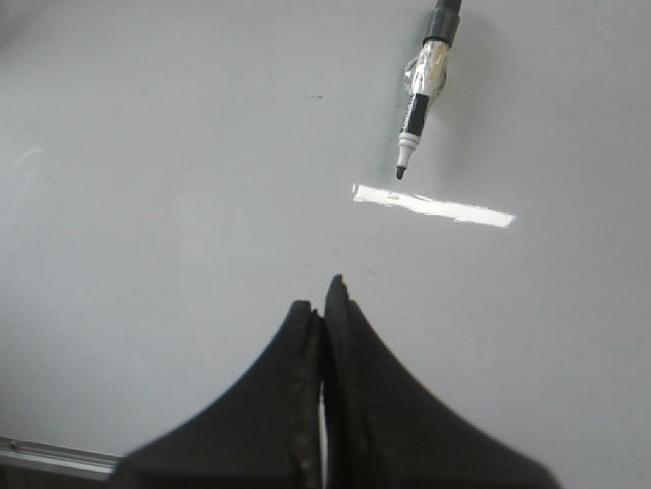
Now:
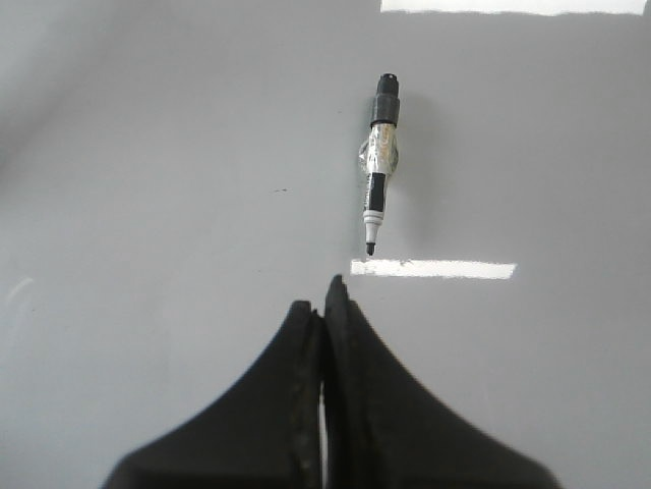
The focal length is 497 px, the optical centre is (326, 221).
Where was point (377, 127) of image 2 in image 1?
[431, 45]
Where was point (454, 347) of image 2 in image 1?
[463, 286]
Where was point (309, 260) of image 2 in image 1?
[333, 175]
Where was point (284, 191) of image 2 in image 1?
[318, 98]
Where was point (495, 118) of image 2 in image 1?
[557, 57]
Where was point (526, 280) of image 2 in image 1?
[550, 233]
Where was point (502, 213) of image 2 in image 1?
[542, 160]
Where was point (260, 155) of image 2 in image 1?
[300, 54]
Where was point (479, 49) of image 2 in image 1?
out of view
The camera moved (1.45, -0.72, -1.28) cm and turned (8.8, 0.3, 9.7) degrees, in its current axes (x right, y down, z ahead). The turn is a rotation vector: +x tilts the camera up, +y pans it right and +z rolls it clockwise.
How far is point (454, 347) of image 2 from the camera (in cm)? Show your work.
Match in image 1: (463, 286)
Lens distortion: small
Without the rotation = (463, 286) rotated by (-8.8, -0.3, -9.7) degrees = (480, 340)
Parallax in x = 480 − 454 = 26 px
Pixels from centre = 480 − 326 = 154 px
Depth = (focal length × move right − pixels from centre × move ahead) ÷ parallax = (497 × 1.45 − 154 × (-1.28)) ÷ 26 = (720.65 − (-197.12)) ÷ 26 = 917.77 ÷ 26 = 35.3 cm
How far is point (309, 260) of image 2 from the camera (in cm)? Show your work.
Match in image 1: (333, 175)
Lens distortion: small
Without the rotation = (333, 175) rotated by (-8.8, -0.3, -9.7) degrees = (329, 251)
Parallax in x = 329 − 309 = 20 px
Pixels from centre = 329 − 326 = 3 px
Depth = (focal length × move right − pixels from centre × move ahead) ÷ parallax = (497 × 1.45 − 3 × (-1.28)) ÷ 20 = (720.65 − (-3.84)) ÷ 20 = 724.49 ÷ 20 = 36.2 cm
